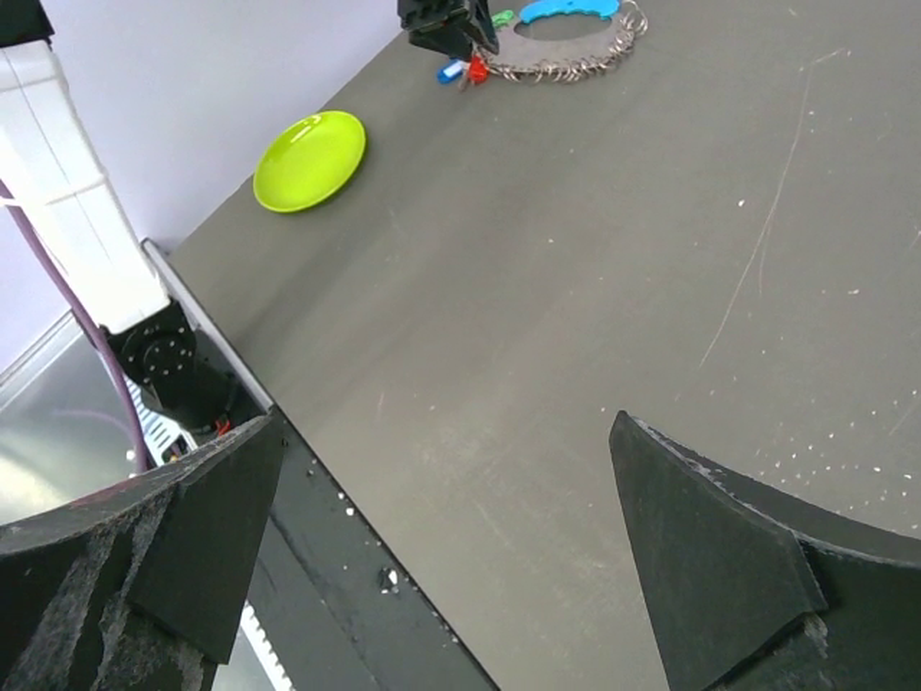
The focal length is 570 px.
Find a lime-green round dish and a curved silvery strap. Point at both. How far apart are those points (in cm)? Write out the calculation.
Lime-green round dish: at (314, 157), depth ≈ 67.9 cm
Curved silvery strap: at (525, 58), depth ≈ 63.2 cm
Offset in the image plane ≈ 26.8 cm
Depth offset = 67.9 - 63.2 = 4.7 cm
Straight-line distance = √(offset in the image plane² + depth offset²) = √(26.8² + 4.7²) = 27.2 cm
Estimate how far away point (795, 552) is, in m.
0.070
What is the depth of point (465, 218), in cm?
56.1
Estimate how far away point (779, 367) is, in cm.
39.9
